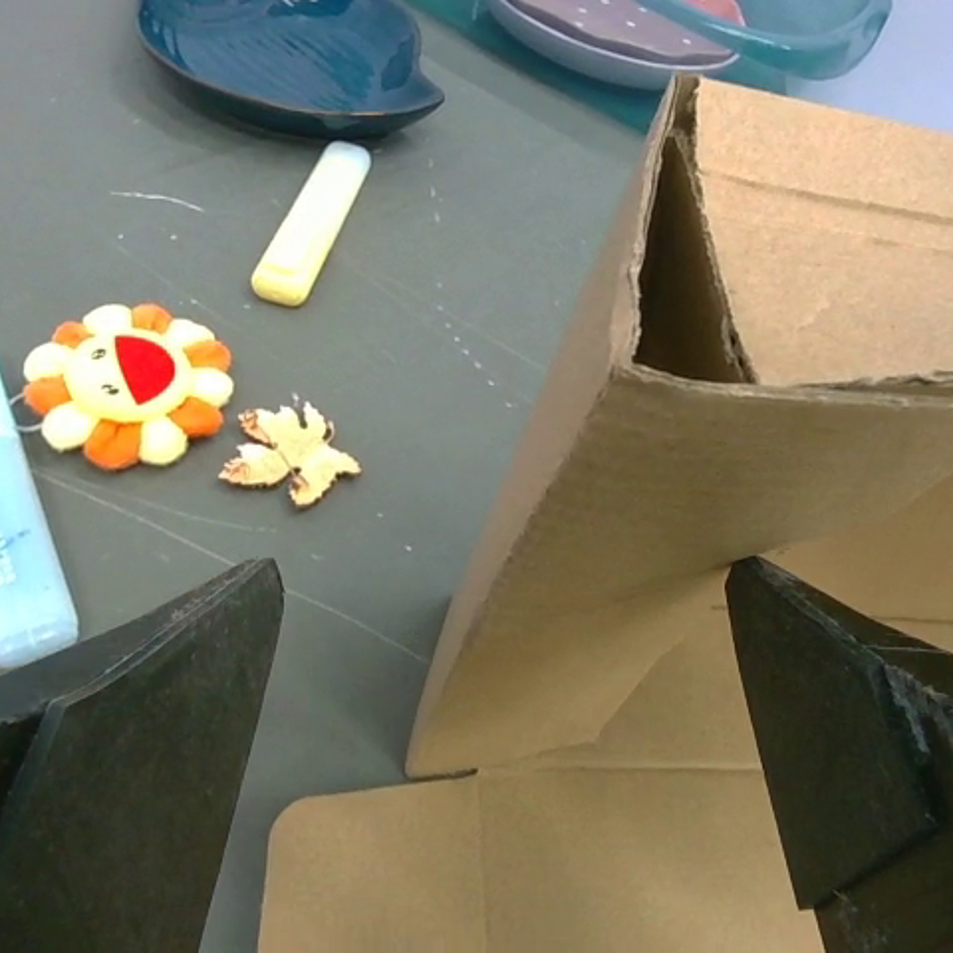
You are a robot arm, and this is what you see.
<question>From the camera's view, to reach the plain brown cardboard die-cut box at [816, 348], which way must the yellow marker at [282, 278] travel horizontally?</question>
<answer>right</answer>
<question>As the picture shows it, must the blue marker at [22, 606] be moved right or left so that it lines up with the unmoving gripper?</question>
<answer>right</answer>
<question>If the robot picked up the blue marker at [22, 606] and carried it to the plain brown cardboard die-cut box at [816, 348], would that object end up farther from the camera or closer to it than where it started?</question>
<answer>closer</answer>
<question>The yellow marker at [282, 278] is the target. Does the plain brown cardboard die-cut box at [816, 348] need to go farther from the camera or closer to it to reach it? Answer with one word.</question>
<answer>farther</answer>
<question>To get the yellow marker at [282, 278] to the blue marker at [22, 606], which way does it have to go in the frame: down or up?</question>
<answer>down</answer>
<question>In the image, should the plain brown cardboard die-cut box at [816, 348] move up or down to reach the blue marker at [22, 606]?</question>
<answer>down</answer>
